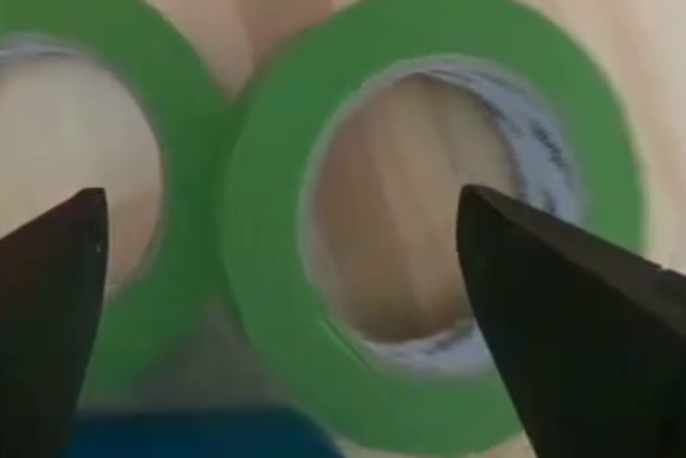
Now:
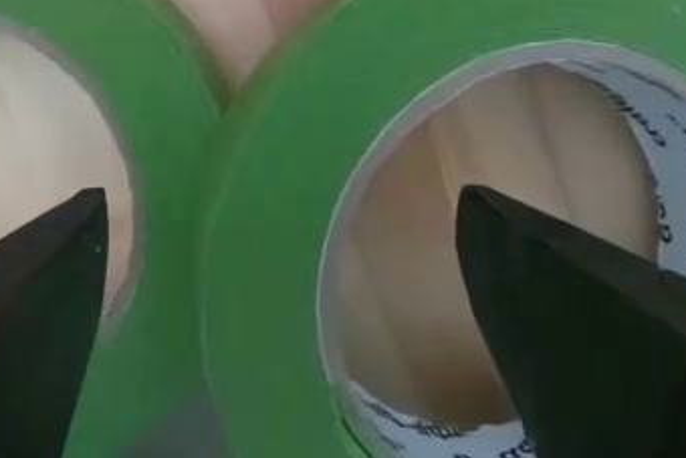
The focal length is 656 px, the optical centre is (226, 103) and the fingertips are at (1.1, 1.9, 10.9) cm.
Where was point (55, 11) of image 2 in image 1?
[111, 34]
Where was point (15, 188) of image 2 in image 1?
[52, 176]
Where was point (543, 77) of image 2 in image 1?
[436, 88]
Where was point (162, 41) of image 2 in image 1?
[186, 57]
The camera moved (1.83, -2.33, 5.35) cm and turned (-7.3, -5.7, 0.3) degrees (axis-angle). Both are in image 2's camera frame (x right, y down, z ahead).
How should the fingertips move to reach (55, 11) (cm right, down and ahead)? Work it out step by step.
Same point in image 1: (111, 34)
Lens distortion: small
Without the rotation = (111, 34) rotated by (7.3, 5.7, -0.3) degrees = (175, -50)
Parallax in x = 175 - 55 = 120 px
Pixels from centre = 175 - 226 = -51 px
Depth = (focal length · move right - pixels from centre · move ahead) / parallax = (656 · 1.83 - (-51) · 5.35) / 120 = (1200.48 - (-272.85)) / 120 = 1473.33 / 120 = 12.3 cm
Right of the camera = (x - centre x) · depth / focal length = (55 - 226) · 12.3 / 656 = -3.2 cm
Down from the camera = (y - centre y) · depth / focal length = (11 - 103) · 12.3 / 656 = -1.7 cm
From the fingertips = (right, down, depth) - fingertips = (-3.2, -1.7, 12.3) - (1.1, 1.9, 10.9) = (-4.3, -3.6, 1.4) cm
If I closed now, would that point be between the fingertips? no
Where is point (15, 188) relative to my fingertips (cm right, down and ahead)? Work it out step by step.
Same point in image 1: (52, 176)
Lens distortion: small
Without the rotation = (52, 176) rotated by (7.3, 5.7, -0.3) degrees = (121, 92)
Parallax in x = 121 - 15 = 106 px
Pixels from centre = 121 - 226 = -105 px
Depth = (focal length · move right - pixels from centre · move ahead) / parallax = (656 · 1.83 - (-105) · 5.35) / 106 = (1200.48 - (-561.75)) / 106 = 1762.23 / 106 = 16.6 cm
Right of the camera = (x - centre x) · depth / focal length = (15 - 226) · 16.6 / 656 = -5.3 cm
Down from the camera = (y - centre y) · depth / focal length = (188 - 103) · 16.6 / 656 = 2.2 cm
From the fingertips = (right, down, depth) - fingertips = (-5.3, 2.2, 16.6) - (1.1, 1.9, 10.9) = (-6.4, 0.3, 5.7) cm
If I closed now, would that point be between the fingertips? no
